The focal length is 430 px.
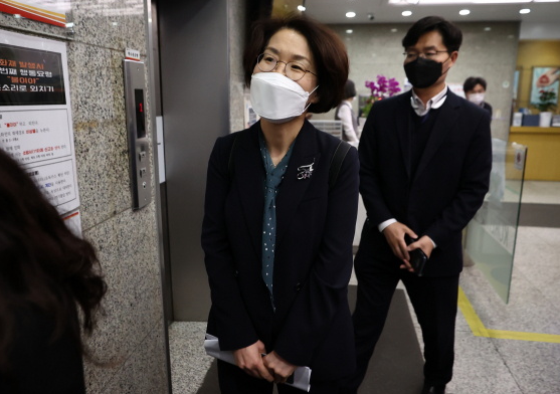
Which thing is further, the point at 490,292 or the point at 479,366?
the point at 490,292

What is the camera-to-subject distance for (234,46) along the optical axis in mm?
2778

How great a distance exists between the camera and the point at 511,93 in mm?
8839

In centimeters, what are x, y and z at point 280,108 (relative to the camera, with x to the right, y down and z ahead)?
(0, -26, 128)

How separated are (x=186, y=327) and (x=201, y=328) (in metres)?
0.11

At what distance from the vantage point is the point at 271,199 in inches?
50.4

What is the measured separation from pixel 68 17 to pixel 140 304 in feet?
3.28

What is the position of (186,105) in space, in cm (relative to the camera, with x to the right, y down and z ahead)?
(-59, -58, 272)

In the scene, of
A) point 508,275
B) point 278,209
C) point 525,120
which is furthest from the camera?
point 525,120

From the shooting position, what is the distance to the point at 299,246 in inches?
49.4

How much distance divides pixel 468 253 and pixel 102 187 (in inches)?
149

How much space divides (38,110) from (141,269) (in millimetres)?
748

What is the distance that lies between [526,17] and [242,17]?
7786 mm

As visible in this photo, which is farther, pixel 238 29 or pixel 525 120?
pixel 525 120

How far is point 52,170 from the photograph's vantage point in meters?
1.09

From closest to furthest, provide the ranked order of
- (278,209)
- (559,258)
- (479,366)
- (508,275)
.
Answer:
(278,209) < (479,366) < (508,275) < (559,258)

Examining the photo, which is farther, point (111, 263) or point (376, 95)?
point (376, 95)

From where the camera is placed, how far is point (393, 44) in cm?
895

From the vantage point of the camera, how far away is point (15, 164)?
56 centimetres

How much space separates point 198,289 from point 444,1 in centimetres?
657

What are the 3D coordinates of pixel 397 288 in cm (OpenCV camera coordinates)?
(96, 76, 359)

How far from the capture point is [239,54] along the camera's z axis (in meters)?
2.92

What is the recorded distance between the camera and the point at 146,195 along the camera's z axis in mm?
1604
